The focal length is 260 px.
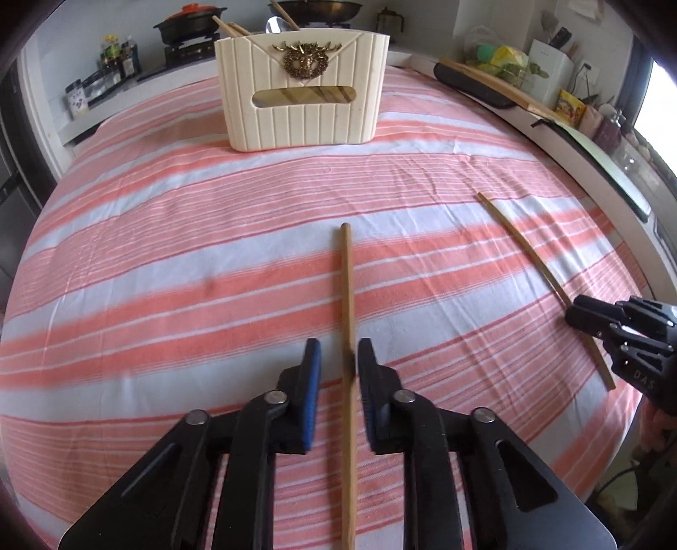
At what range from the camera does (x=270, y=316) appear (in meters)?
0.143

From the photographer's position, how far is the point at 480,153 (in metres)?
0.278

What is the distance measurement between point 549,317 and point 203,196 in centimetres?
30.0

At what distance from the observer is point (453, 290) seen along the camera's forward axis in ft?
0.524

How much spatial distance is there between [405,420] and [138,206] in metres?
0.264

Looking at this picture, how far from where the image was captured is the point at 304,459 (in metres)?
0.102

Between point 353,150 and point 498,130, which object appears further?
point 498,130

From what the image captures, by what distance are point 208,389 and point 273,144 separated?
22.7 cm

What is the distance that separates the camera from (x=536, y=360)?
13.4cm

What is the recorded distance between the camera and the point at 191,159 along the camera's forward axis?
0.226m

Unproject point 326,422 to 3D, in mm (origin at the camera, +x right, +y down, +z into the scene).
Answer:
(-5, 69, 114)

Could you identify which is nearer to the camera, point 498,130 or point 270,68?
point 270,68

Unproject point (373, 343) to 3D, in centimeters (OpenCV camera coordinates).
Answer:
(2.0, 3.4, 13.8)

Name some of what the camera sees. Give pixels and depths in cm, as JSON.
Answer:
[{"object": "cream holder", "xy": [303, 91], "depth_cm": 19.3}]

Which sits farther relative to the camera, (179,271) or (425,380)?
(179,271)

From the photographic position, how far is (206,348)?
0.129m

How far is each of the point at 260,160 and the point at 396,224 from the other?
142 mm

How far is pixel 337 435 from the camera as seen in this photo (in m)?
0.110
